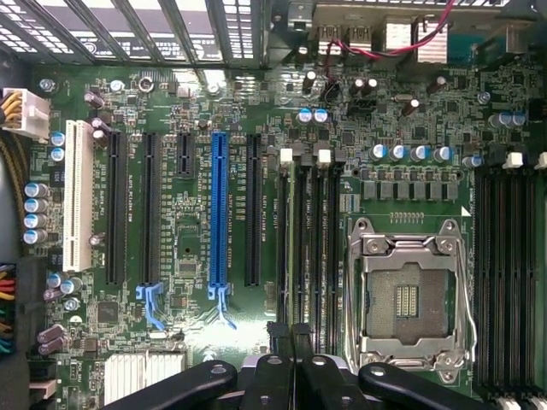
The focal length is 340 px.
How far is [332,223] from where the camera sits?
207 mm

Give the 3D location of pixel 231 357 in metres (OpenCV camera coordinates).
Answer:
(-0.025, 0.091, 0.205)

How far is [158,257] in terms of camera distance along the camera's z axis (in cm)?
20.4

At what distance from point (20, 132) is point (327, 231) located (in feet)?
0.605

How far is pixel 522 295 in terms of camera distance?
0.212 meters

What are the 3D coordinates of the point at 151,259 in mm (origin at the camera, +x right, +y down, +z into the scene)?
(-73, 31, 203)

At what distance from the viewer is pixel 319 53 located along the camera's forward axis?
0.195 m

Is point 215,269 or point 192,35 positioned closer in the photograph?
point 192,35

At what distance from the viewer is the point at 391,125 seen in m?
0.211

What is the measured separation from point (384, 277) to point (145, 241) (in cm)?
14.7

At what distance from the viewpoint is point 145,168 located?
0.668 feet

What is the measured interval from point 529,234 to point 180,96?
9.27 inches

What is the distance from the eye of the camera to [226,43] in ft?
0.586

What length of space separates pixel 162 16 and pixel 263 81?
71 millimetres

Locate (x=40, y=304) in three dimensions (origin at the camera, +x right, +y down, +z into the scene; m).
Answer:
(-0.134, 0.055, 0.192)

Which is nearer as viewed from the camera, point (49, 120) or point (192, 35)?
point (192, 35)

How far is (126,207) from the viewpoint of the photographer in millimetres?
203

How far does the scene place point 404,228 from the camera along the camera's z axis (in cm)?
21.0

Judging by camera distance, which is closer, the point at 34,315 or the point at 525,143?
the point at 34,315

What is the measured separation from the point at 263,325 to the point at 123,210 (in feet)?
0.362

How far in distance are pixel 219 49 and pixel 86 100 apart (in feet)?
0.273
